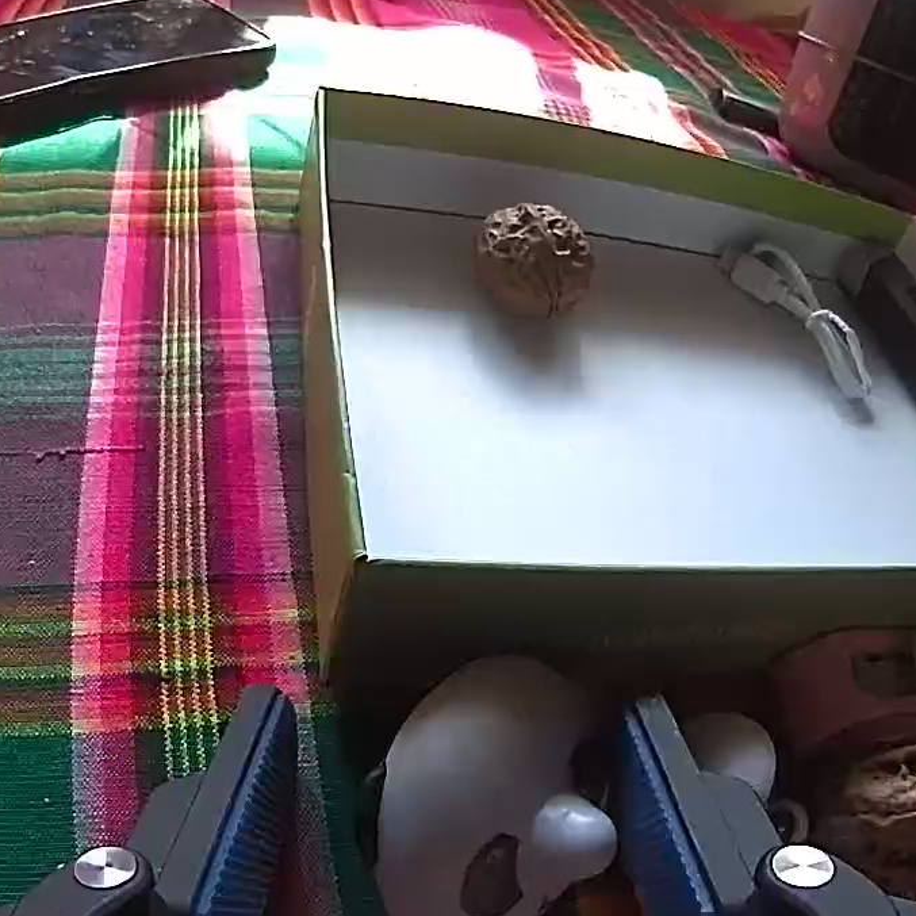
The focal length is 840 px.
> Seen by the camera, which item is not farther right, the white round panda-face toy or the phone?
the phone
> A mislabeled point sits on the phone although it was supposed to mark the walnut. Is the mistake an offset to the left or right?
left
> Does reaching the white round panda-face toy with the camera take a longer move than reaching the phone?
no
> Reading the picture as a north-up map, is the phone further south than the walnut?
no
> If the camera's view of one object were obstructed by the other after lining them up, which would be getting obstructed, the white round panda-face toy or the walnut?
the walnut
